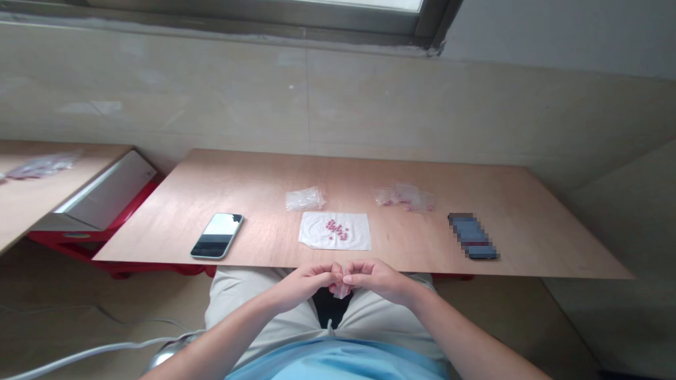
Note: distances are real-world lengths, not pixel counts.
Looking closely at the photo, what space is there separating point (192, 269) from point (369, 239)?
90.5cm

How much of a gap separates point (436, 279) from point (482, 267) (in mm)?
643

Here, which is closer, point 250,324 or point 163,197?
point 250,324

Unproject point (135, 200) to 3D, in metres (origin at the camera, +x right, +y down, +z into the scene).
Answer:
(-0.699, 0.049, 0.745)

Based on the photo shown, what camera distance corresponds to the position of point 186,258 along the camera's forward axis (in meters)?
0.44

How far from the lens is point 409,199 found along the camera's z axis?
632 millimetres

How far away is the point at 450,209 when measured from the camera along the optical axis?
0.61 metres

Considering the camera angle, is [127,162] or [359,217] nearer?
[359,217]

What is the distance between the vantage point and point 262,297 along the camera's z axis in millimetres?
283

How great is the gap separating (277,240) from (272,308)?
0.750 ft

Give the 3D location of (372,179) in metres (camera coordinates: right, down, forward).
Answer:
(0.112, -0.045, 0.704)

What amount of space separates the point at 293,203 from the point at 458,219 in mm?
466

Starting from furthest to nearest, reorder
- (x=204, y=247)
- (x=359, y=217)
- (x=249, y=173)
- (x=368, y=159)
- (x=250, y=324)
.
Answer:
(x=368, y=159)
(x=249, y=173)
(x=359, y=217)
(x=204, y=247)
(x=250, y=324)

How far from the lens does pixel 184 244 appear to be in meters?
0.46

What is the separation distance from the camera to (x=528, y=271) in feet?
1.56

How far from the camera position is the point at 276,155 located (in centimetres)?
78.0

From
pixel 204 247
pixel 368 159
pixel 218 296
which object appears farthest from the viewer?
pixel 368 159

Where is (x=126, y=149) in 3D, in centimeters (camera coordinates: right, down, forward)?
(-70.7, -17.5, 74.8)

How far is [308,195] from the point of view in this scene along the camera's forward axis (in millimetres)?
607

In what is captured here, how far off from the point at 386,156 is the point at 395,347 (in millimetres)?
697

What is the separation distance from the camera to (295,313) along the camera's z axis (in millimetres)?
403

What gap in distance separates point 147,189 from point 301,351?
2.861 ft

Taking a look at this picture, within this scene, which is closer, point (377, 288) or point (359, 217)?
point (377, 288)
